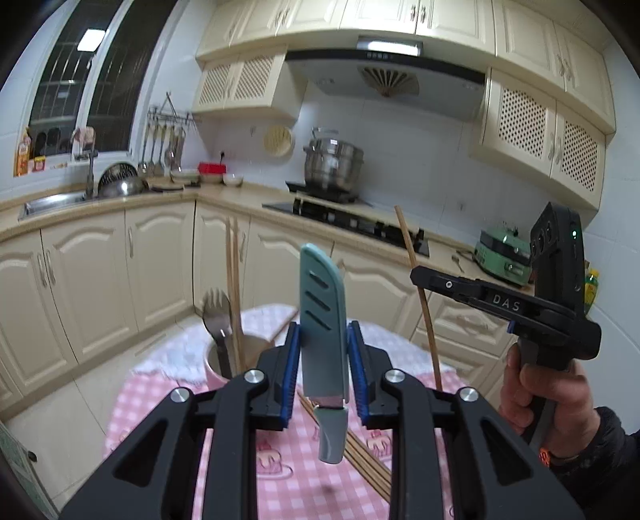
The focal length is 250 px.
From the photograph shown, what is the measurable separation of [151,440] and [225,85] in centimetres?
180.5

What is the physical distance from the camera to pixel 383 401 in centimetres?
7.1

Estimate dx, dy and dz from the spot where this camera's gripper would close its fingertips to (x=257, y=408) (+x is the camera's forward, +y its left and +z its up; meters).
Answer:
(-0.063, 0.021, -0.010)

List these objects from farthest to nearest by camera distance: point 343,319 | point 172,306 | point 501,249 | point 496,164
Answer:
point 172,306 > point 496,164 > point 501,249 > point 343,319

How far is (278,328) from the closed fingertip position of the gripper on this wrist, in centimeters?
33.4

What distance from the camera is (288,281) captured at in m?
1.064

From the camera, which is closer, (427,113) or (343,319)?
(343,319)

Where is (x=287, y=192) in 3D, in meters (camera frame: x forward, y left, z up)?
(1.597, 0.234, 0.507)

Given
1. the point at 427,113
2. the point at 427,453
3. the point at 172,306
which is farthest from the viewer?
the point at 172,306

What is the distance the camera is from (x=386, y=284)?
0.891m

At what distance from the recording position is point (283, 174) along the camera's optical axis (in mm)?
1567

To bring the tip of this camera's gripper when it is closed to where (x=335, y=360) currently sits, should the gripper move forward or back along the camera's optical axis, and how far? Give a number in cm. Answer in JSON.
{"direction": "back", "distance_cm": 2.0}

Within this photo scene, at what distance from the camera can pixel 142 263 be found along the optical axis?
0.972 meters

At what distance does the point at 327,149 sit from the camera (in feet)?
3.430

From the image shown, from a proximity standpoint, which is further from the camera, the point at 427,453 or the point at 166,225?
the point at 166,225

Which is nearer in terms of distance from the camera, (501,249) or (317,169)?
(501,249)

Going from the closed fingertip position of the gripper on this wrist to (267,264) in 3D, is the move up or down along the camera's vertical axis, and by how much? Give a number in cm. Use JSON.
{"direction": "up", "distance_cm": 5.1}

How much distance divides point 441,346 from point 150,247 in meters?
1.387

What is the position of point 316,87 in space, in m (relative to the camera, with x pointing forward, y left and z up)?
(1.297, 0.039, 1.185)

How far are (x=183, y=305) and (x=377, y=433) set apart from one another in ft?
4.626

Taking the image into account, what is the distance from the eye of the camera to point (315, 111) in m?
1.355

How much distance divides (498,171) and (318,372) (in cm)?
147.2

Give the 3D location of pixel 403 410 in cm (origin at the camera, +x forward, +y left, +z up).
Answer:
(6.2, -2.4, -4.3)

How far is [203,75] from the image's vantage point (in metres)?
1.247

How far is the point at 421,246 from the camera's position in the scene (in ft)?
3.344

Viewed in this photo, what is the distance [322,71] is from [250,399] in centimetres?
136.3

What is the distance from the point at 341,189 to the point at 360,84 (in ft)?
2.057
